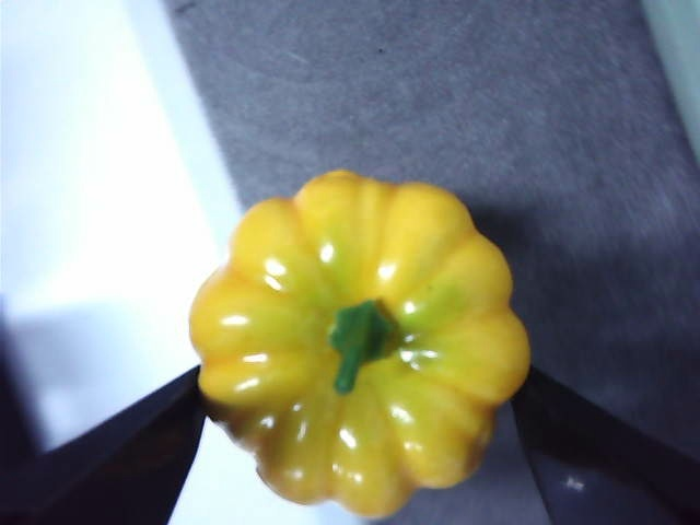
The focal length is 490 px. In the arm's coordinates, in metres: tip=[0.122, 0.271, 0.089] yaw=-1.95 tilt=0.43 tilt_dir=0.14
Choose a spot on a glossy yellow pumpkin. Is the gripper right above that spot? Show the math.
Glossy yellow pumpkin: pixel (359, 341)
Where the gripper would land: (362, 379)
Error right in the image ~ 0.006 m
Error up in the image ~ 0.014 m
Image right, in the arm's axes = (cos(yaw), sin(yaw)) = (cos(-1.95), sin(-1.95)) = (-0.370, -0.929)
Image up, in the arm's axes = (-sin(yaw), cos(yaw)) = (0.929, -0.370)
Move = error right * image right + error up * image up = 0.006 * (-0.370, -0.929) + 0.014 * (0.929, -0.370) = (0.011, -0.011) m
New position = tip + move = (0.122, 0.271) + (0.011, -0.011) = (0.133, 0.260) m
Distance to move = sqrt(0.011**2 + (-0.011)**2) = 0.016 m
Lined up (within 0.02 m)? 0.016 < 0.02, so yes
